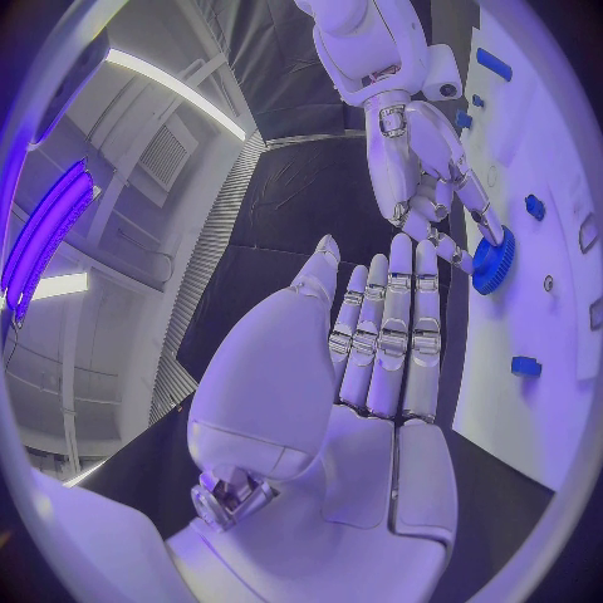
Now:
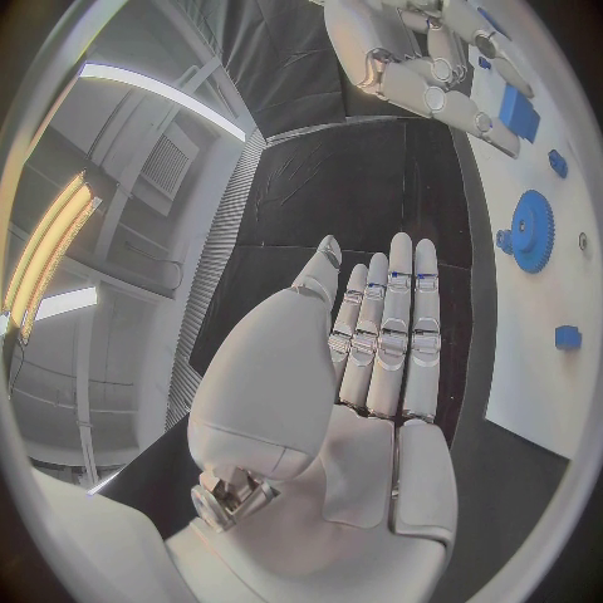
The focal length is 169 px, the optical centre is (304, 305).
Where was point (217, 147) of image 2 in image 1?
[217, 143]
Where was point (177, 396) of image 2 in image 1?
[162, 391]
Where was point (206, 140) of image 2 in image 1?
[206, 135]
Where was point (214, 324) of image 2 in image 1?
[203, 321]
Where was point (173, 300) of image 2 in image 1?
[163, 293]
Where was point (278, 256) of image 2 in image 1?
[270, 260]
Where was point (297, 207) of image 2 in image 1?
[291, 214]
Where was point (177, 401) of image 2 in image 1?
[162, 396]
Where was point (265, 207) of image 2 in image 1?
[260, 210]
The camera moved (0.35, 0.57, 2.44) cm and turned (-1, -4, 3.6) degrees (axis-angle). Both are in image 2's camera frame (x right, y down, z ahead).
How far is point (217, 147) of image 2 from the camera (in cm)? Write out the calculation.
Same point in image 1: (217, 143)
Lens distortion: too large to triangulate
Depth ≈ 160.3 cm
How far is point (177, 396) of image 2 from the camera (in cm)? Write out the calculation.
Same point in image 1: (162, 391)
Lens distortion: too large to triangulate
Depth ≈ 113.2 cm
